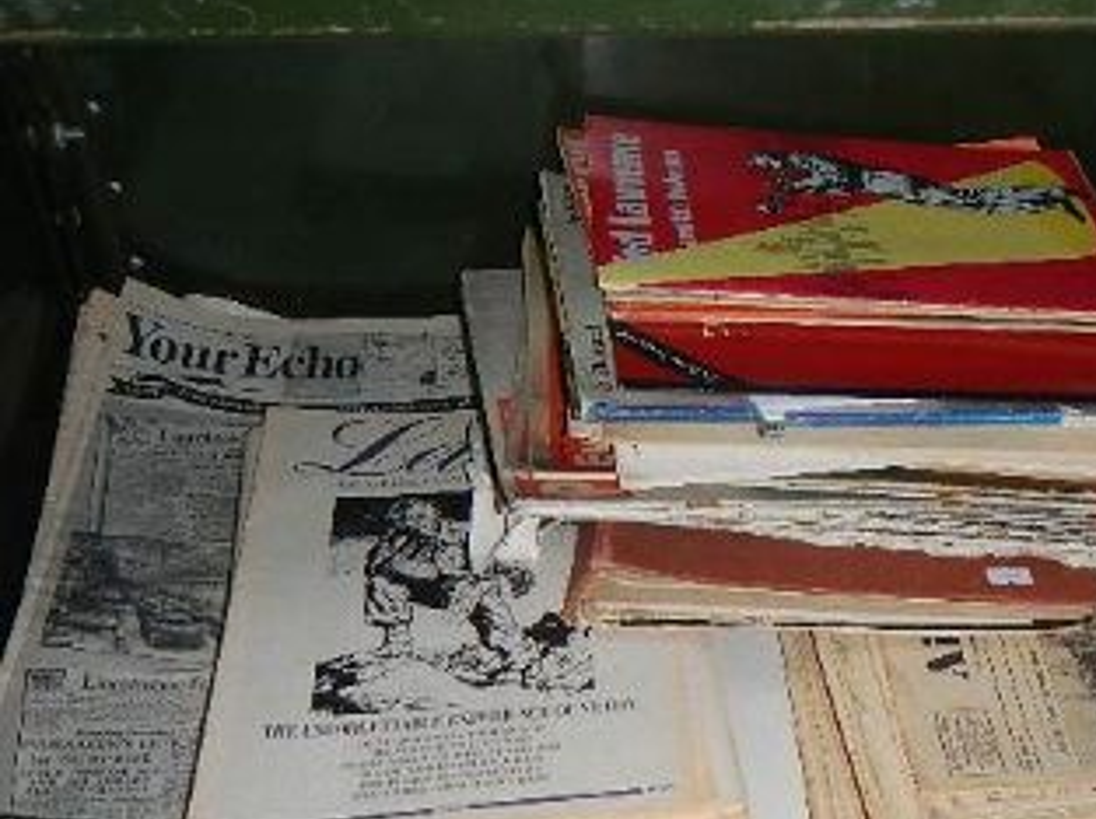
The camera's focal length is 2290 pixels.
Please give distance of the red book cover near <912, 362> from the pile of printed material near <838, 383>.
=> That's roughly 3.8 cm.
